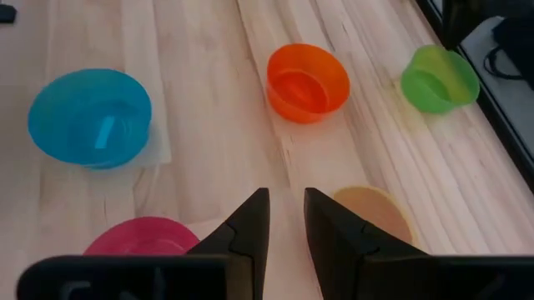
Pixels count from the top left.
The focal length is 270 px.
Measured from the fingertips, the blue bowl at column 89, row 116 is 32.1 centimetres away.
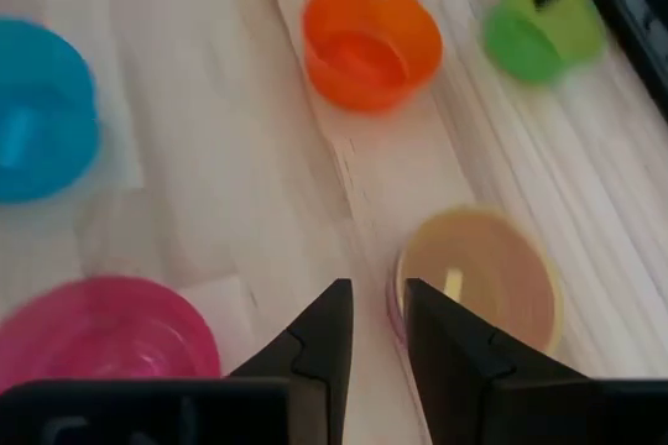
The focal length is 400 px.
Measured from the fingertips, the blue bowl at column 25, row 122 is 29.6 centimetres away.
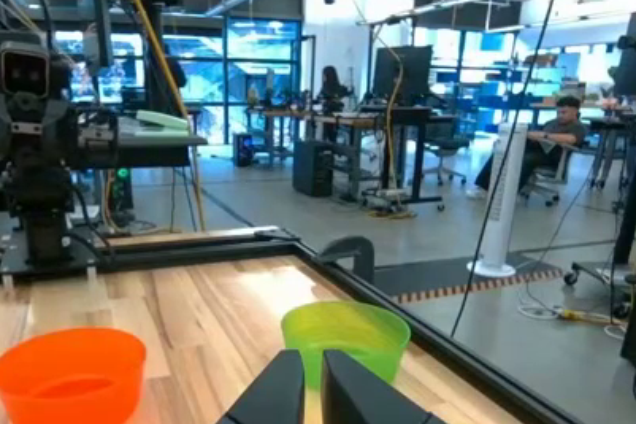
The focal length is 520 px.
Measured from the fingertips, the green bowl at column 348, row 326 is 41.8 centimetres away.
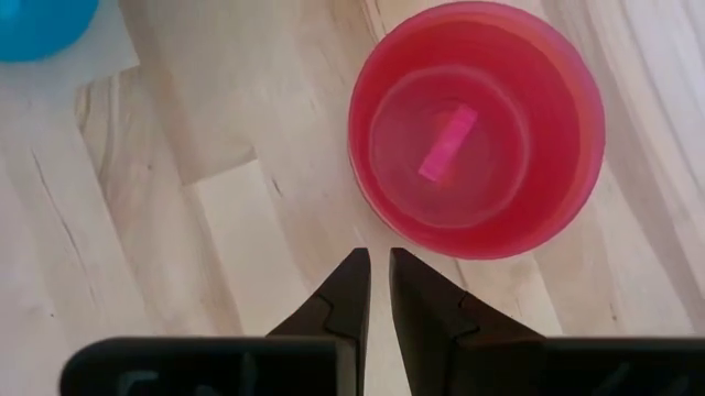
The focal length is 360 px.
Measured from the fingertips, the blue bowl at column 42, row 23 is 25.1 centimetres away.
